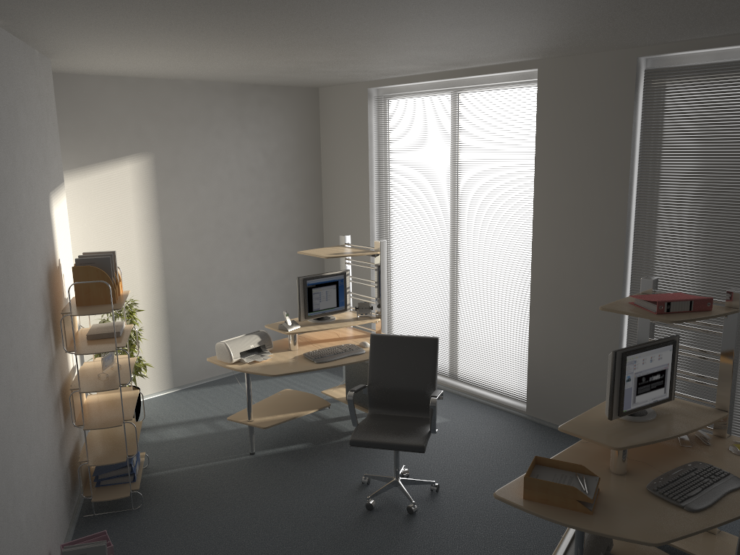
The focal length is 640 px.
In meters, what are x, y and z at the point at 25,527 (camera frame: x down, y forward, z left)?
(1.22, 3.14, 1.69)

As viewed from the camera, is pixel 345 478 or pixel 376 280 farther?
pixel 376 280

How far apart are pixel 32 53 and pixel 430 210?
3665 mm

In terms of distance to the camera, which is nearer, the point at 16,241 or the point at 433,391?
the point at 16,241

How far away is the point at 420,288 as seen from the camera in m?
6.44

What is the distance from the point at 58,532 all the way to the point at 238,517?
106 centimetres

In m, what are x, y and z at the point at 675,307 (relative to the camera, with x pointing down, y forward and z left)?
(0.16, 3.33, -1.58)

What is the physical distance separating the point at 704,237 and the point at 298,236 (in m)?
4.16

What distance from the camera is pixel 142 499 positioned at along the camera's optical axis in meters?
4.29

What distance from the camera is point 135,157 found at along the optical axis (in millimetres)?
5810

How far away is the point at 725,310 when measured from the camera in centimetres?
338

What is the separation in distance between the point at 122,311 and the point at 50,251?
1.92 metres

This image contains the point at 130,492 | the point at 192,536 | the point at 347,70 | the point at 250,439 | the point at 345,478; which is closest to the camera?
the point at 192,536

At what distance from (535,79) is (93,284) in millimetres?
3708

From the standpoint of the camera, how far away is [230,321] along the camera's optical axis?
264 inches

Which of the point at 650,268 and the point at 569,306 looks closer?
the point at 650,268

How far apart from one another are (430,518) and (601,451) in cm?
126

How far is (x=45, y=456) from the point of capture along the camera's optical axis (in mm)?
3616

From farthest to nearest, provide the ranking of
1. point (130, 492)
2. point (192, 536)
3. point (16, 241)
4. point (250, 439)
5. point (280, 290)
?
point (280, 290), point (250, 439), point (130, 492), point (192, 536), point (16, 241)

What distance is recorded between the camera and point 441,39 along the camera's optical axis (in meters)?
3.95

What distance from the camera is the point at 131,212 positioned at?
586 cm

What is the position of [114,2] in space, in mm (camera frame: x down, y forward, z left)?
(-1207, 2813, 1121)

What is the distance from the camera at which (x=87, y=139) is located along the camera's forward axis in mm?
5515
